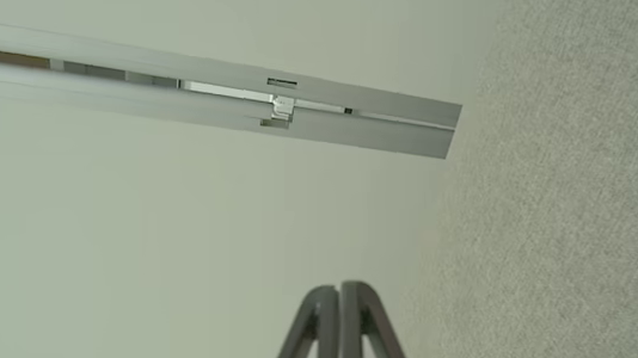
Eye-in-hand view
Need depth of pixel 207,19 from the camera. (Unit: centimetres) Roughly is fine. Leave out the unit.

69

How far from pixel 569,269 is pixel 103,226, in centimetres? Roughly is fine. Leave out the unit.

69

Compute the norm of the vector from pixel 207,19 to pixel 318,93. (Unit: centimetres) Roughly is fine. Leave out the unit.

15

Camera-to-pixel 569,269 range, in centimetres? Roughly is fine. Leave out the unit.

24

